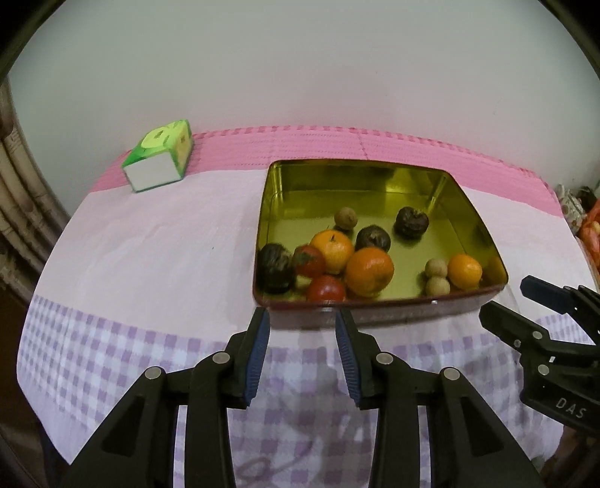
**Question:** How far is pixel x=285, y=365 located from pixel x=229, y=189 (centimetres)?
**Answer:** Approximately 23.6 cm.

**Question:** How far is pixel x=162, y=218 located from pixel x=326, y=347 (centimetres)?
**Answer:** Approximately 25.8 cm.

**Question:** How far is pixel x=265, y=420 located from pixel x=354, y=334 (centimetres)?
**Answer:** Approximately 11.6 cm.

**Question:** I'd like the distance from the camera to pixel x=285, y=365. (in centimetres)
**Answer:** Pixel x=285, y=365 sits about 16.9 cm away.

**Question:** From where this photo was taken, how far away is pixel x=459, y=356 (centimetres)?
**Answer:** 16.3 cm, roughly.

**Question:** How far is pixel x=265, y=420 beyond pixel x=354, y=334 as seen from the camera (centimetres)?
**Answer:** I'd say 4.8 cm.

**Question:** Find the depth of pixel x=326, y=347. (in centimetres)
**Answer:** Its depth is about 17.8 cm.

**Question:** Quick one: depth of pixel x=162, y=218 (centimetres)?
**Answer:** It's 27.0 cm away.

